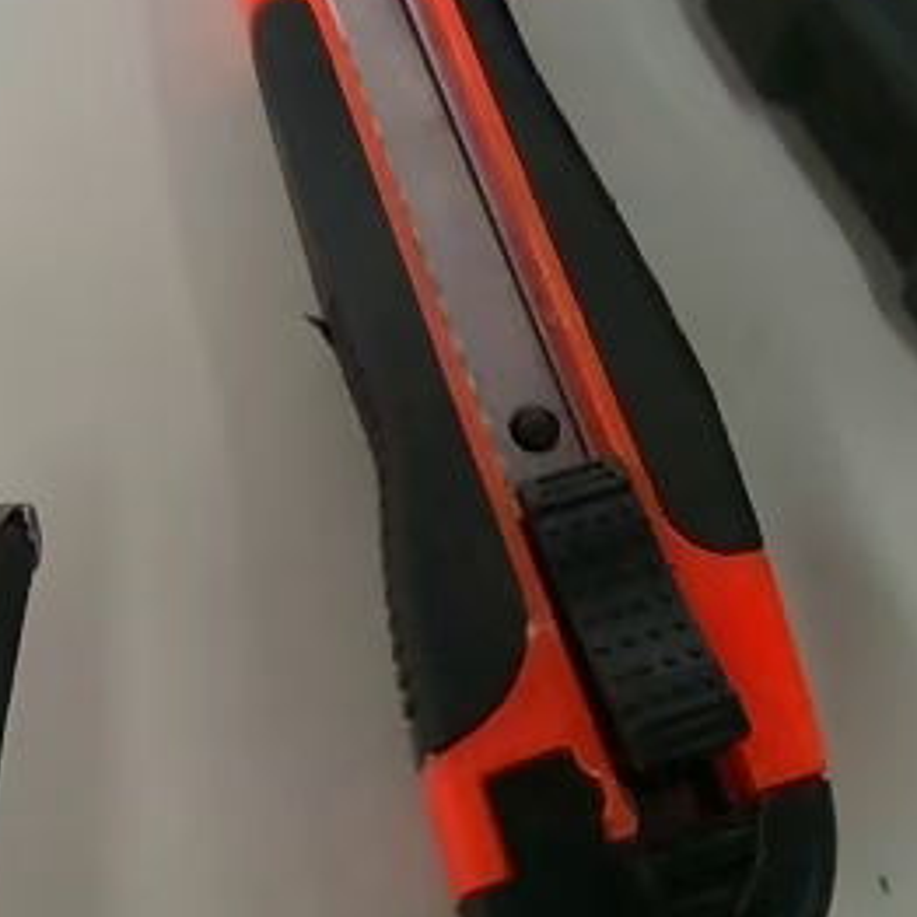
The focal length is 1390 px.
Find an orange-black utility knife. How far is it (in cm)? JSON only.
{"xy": [614, 722], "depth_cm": 12.7}
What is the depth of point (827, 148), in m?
0.16
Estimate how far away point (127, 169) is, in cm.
16.5
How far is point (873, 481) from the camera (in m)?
0.15
